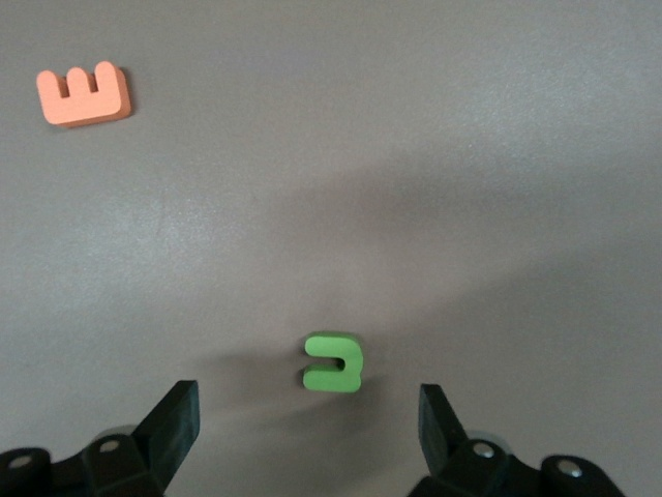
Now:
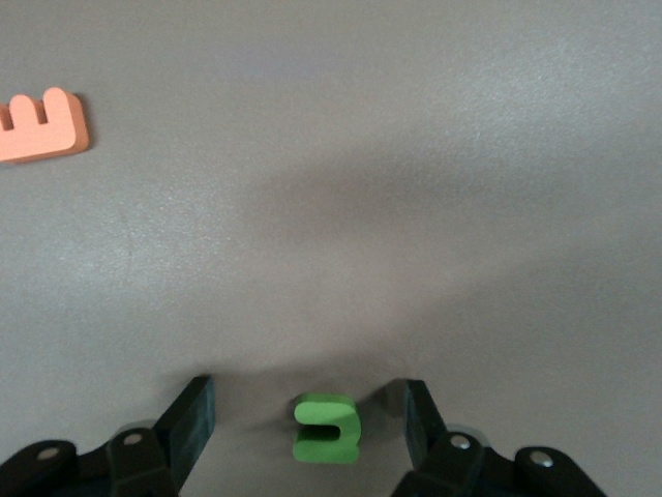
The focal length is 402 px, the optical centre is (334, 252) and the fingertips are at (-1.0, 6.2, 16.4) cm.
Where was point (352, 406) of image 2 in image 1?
[356, 343]
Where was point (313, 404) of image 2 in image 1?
[322, 339]
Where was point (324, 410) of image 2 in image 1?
[331, 344]
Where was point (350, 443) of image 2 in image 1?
[353, 373]
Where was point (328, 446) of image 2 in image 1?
[334, 376]
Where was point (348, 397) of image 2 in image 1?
[352, 336]
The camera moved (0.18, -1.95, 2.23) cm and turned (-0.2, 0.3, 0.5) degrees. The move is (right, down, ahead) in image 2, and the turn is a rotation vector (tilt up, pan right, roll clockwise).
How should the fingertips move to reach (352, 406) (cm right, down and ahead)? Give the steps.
Match in image 1: (356, 343)
Lens distortion: small
Corrected for the turn = (356, 343) rotated by (0.2, -0.3, -0.5) degrees = (355, 341)
Parallax in y = 341 - 406 = -65 px
Pixels from centre = 341 - 252 = 89 px
Depth = (focal length * move down - pixels from centre * move ahead) / parallax = (402 * (-1.95) - 89 * 2.23) / (-65) = (-783.9 - 198.47) / (-65) = -982.37 / (-65) = 15.1 cm
Right of the camera = (x - centre x) * depth / focal length = (352 - 334) * 15.1 / 402 = 0.7 cm
Down from the camera = (y - centre y) * depth / focal length = (406 - 252) * 15.1 / 402 = 5.8 cm
Offset = (right, down, depth) - fingertips = (0.7, 5.8, 15.1) - (-1.0, 6.2, 16.4) = (1.7, -0.4, -1.3) cm
Between the fingers? yes
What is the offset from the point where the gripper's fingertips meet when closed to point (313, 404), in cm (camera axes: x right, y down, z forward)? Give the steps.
Match in image 1: (322, 339)
Lens distortion: small
Corrected for the turn = (322, 339) rotated by (0.2, -0.3, -0.5) degrees = (321, 338)
Parallax in y = 338 - 404 = -66 px
Pixels from centre = 338 - 252 = 86 px
Depth = (focal length * move down - pixels from centre * move ahead) / parallax = (402 * (-1.95) - 86 * 2.23) / (-66) = (-783.9 - 191.78) / (-66) = -975.68 / (-66) = 14.8 cm
Right of the camera = (x - centre x) * depth / focal length = (313 - 334) * 14.8 / 402 = -0.8 cm
Down from the camera = (y - centre y) * depth / focal length = (404 - 252) * 14.8 / 402 = 5.6 cm
Offset = (right, down, depth) - fingertips = (-0.8, 5.6, 14.8) - (-1.0, 6.2, 16.4) = (0.2, -0.6, -1.6) cm
Between the fingers? yes
